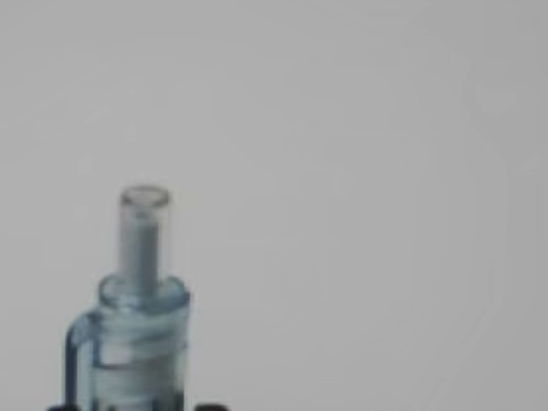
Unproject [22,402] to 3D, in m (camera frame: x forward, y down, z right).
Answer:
(0.401, 0.084, -0.106)

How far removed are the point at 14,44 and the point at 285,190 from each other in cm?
31.7

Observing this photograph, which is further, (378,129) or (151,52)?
(151,52)

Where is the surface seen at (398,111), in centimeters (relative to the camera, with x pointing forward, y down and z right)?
(54.2, -5.1, 6.6)

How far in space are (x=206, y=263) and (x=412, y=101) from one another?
0.163m

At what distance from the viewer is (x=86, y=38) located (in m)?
0.701

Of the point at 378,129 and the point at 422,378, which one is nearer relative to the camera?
the point at 422,378

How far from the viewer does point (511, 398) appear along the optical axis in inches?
14.45

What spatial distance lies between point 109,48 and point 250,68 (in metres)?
0.121

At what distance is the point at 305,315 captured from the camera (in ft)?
1.375

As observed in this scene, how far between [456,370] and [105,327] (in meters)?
0.295

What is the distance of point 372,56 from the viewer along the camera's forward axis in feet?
1.971

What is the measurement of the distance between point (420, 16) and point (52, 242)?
28.1cm

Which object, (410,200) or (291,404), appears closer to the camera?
(291,404)

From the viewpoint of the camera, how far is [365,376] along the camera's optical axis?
385 mm

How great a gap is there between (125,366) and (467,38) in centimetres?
52.3

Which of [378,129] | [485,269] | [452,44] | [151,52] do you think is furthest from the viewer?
[151,52]

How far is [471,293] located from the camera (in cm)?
41.6

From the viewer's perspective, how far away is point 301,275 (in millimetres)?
442

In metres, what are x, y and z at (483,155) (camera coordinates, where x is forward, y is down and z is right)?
(0.496, -0.024, 0.101)

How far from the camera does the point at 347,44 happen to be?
619mm

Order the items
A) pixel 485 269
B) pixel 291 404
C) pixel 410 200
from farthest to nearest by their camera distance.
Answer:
pixel 410 200 → pixel 485 269 → pixel 291 404

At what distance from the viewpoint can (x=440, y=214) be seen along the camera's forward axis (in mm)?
463
